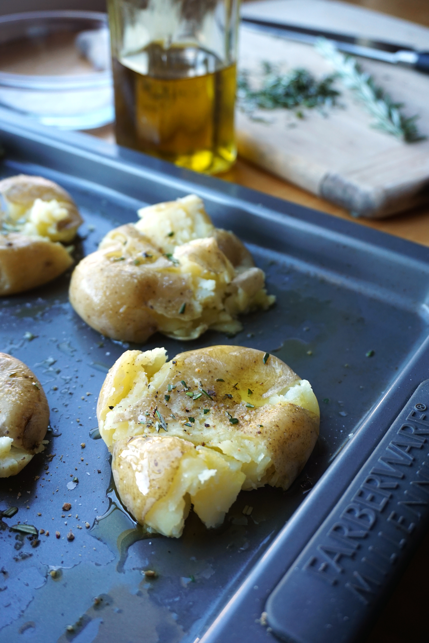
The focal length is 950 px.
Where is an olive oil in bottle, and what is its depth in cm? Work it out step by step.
Position in the image: (176, 105)
Endpoints: (122, 56), (233, 161)
Size in the image = sqrt((233 - 122)^2 + (161 - 56)^2) = 153 px
Actual size: about 7.2 cm
Distance from the camera = focal length * actual size / size in the image = 950 * 7.2 / 153 = 44.7 cm
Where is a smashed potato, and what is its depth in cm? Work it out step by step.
Position in the image: (203, 431)
Endpoints: (109, 448), (317, 406)
Size in the image = sqrt((317 - 109)^2 + (448 - 406)^2) = 212 px
Actual size: about 7.5 cm
Distance from the camera = focal length * actual size / size in the image = 950 * 7.5 / 212 = 33.6 cm
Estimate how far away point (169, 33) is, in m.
0.444
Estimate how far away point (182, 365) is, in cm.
35.2
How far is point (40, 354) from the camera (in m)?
0.384
